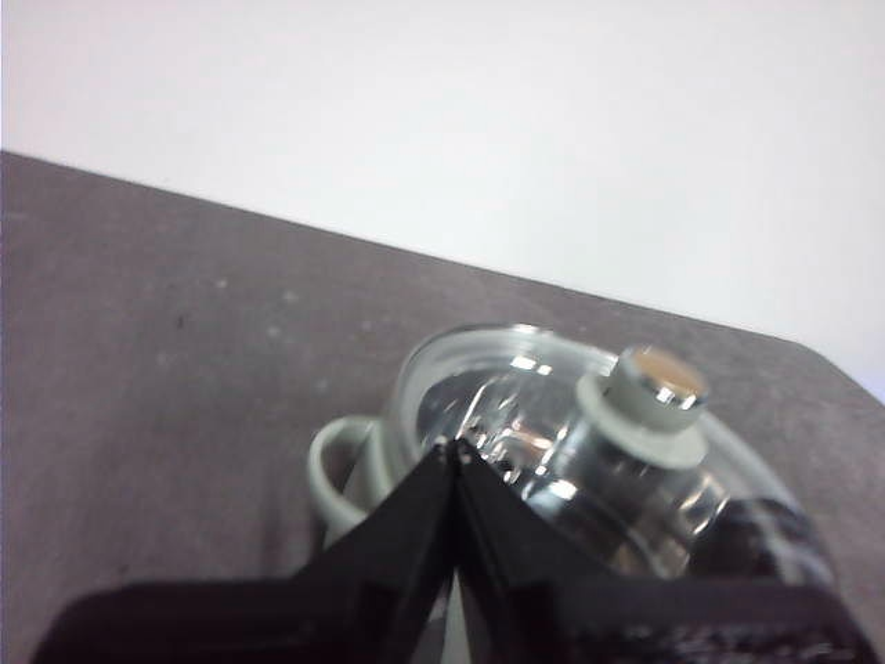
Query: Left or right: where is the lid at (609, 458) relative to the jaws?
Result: right
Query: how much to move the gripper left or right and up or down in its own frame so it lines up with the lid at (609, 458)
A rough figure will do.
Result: right: 8 centimetres / down: 9 centimetres
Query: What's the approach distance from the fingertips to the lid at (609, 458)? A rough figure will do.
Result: 15 centimetres
